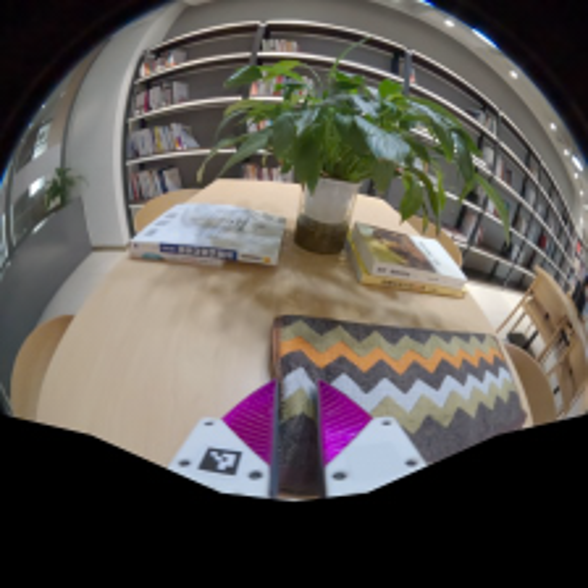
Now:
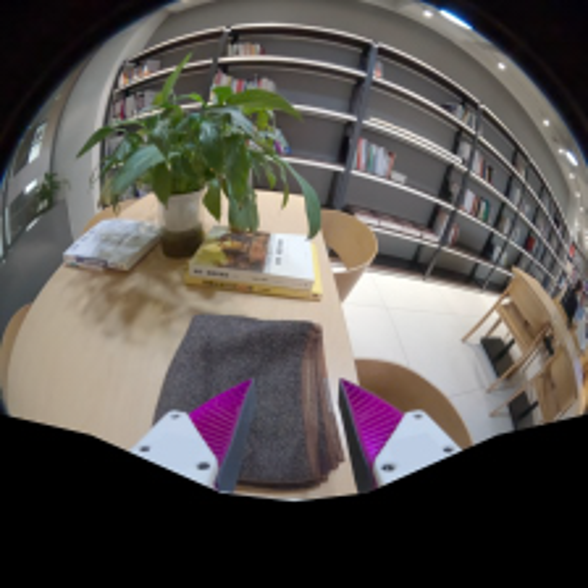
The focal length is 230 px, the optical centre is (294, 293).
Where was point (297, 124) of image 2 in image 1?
hidden
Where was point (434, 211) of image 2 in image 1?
[461, 213]
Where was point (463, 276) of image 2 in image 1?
[484, 274]
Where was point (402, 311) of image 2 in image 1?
hidden
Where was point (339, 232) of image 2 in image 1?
hidden
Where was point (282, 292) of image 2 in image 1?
[444, 291]
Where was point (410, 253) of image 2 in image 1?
hidden
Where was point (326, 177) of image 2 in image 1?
hidden
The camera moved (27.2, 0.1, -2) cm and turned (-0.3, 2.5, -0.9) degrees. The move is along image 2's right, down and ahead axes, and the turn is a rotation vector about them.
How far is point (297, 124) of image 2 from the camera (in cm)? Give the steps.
In image 1: hidden, so can't triangulate
Depth by eye ≈ 146.0 cm
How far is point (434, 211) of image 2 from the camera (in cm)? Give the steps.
In image 1: (461, 213)
Lens distortion: too large to triangulate
Depth by eye ≈ 192.7 cm
